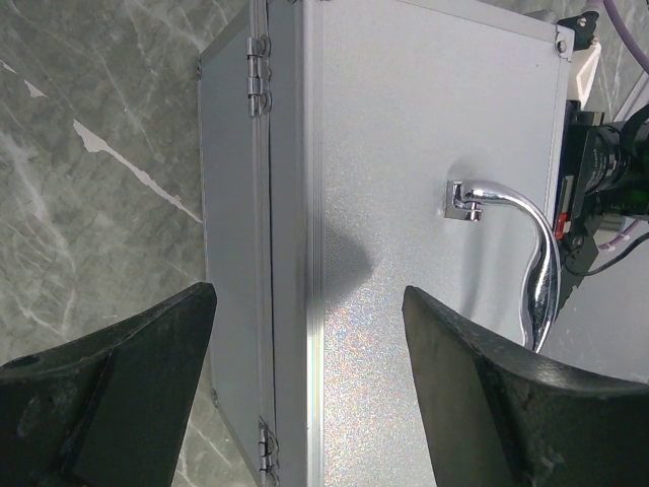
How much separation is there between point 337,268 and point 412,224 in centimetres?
4.0

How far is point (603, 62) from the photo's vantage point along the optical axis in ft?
1.640

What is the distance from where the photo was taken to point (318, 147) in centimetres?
14.2

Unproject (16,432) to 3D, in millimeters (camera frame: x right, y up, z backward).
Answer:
(-45, -27, -58)

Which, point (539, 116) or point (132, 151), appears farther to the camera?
point (132, 151)

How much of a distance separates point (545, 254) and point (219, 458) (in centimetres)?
28.9

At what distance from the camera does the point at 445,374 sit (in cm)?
10.5

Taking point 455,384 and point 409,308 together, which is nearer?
point 455,384

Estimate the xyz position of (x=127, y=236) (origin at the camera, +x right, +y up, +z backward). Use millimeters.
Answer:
(-129, 6, -261)

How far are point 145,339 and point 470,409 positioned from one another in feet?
0.256

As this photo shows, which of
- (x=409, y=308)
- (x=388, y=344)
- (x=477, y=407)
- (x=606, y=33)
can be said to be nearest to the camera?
(x=477, y=407)

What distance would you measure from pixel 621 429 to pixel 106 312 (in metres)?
0.281

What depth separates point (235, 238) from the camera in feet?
0.689

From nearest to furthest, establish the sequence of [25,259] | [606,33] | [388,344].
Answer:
[388,344] < [25,259] < [606,33]

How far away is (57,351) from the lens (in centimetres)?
8.4

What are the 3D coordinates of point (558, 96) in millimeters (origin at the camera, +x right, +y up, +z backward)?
(123, 78, -205)

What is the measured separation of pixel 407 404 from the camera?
0.602ft

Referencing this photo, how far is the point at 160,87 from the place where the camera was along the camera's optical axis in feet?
0.838

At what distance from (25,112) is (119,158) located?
0.052 metres

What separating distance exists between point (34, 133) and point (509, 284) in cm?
28.0

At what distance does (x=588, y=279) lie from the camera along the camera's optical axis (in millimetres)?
566

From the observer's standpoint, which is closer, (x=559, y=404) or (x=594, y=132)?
(x=559, y=404)

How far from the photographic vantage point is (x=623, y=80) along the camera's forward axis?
0.529 m
